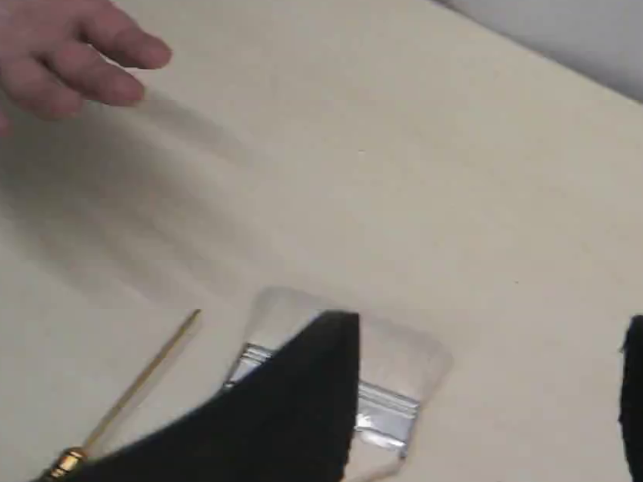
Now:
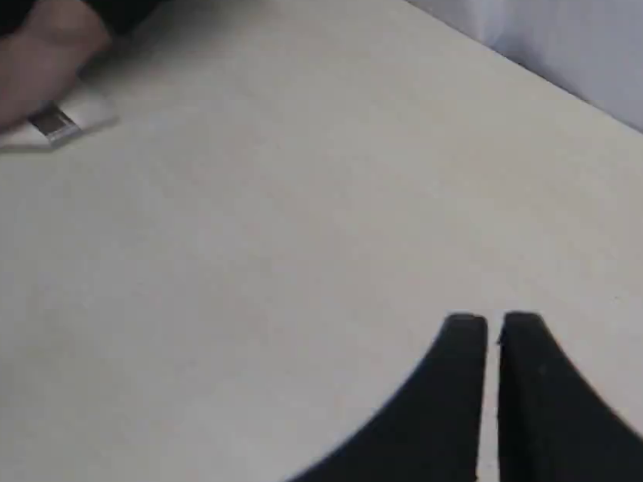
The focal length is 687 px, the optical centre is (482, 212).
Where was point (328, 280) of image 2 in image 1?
[75, 321]
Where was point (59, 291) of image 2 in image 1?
out of view
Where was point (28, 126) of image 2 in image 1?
out of view
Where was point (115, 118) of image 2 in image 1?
out of view
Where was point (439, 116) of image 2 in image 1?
[254, 38]
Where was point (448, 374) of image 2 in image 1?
on the gripper
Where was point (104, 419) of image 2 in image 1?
out of view
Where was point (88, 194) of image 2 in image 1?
out of view
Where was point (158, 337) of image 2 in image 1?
out of view
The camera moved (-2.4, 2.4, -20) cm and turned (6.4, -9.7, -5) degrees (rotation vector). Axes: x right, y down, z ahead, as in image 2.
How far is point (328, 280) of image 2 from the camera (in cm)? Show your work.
Same point in image 1: (75, 321)
Lens distortion: small
Corrected for the turn = (75, 321) rotated by (-6.4, 9.7, 5) degrees = (202, 360)
Parallax in x = 202 - 328 = -126 px
Pixels from centre = 202 - 482 = -280 px
Depth = (focal length * move right - pixels from centre * move ahead) / parallax = (687 * (-2.4) - (-280) * (-20)) / (-126) = (-1648.8 - 5600) / (-126) = -7248.8 / (-126) = 57.5 cm
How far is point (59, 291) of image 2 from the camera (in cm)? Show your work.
Same point in image 1: out of view, so can't triangulate
Depth by eye ~ 54.5 cm
